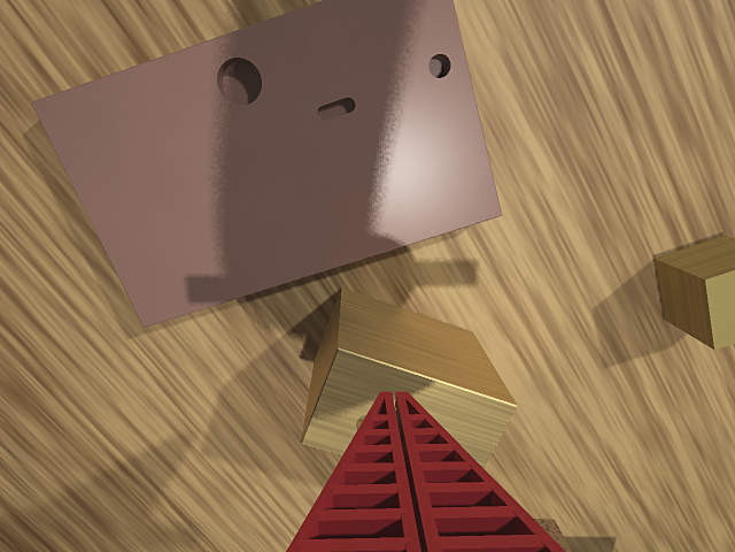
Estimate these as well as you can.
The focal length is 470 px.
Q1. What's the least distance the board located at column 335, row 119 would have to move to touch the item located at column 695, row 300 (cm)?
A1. 9

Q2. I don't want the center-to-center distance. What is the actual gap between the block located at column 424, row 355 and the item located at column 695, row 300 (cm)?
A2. 10

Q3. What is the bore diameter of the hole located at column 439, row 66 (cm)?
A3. 1

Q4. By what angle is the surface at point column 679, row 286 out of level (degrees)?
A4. 90

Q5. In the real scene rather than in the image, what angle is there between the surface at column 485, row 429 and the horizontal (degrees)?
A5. 0

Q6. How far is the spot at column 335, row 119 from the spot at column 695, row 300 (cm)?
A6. 18

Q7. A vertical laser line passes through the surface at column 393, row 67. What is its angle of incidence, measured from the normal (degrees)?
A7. 0

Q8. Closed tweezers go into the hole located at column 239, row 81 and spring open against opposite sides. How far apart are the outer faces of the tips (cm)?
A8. 2

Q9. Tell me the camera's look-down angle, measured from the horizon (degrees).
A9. 73

